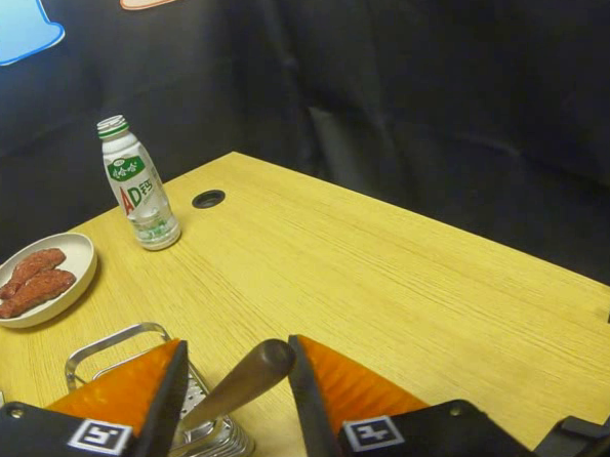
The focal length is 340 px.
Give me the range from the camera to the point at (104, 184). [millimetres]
576mm
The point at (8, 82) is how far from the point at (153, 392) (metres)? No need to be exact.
0.66m
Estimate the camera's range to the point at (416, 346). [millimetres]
238mm
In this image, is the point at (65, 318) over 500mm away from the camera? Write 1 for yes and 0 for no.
0
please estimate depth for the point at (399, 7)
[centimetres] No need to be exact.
50cm
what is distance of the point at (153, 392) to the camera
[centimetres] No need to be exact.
9cm
